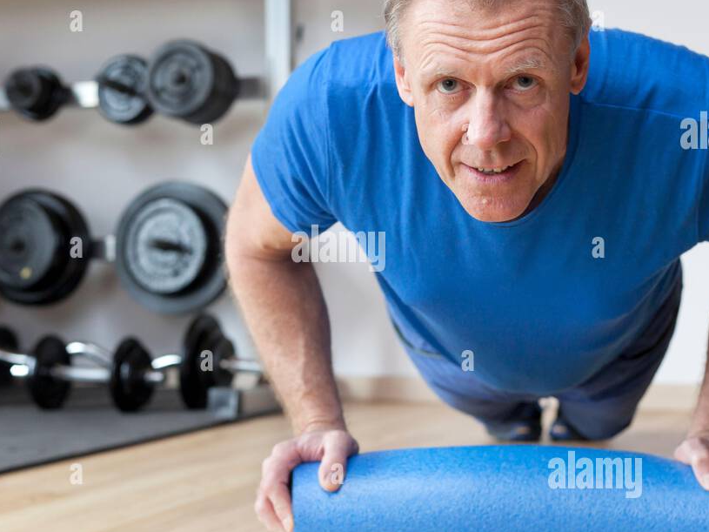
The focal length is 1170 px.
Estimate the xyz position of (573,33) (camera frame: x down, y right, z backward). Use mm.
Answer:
(-246, 232, -1251)

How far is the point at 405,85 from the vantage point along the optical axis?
1.31m

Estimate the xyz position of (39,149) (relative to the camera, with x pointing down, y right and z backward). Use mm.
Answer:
(-396, -1069, -3971)

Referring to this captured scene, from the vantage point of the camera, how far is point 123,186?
12.7 ft

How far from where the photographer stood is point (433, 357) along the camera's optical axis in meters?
1.93

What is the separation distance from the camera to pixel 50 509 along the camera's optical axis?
1.93m

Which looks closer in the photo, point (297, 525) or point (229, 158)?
point (297, 525)

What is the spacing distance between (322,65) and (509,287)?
374 mm

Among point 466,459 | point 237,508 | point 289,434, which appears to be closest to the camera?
point 466,459

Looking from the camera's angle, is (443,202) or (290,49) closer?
(443,202)

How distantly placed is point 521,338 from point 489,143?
51 centimetres

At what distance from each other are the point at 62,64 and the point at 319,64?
2625 mm

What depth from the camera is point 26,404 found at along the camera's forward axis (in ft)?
11.0

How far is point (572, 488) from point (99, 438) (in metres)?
1.58

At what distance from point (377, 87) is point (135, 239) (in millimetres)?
2220

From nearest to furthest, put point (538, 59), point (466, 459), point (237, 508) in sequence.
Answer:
point (538, 59) → point (466, 459) → point (237, 508)

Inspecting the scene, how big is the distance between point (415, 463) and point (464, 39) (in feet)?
1.70

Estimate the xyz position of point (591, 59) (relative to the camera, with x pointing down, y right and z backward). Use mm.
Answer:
(-261, 300, -1491)

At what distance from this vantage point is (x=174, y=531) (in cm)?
177

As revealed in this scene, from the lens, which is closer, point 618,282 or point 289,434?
point 618,282

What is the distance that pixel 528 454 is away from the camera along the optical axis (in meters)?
1.43

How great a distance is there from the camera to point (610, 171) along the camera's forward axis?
4.64 feet

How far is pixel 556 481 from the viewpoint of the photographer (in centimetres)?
137
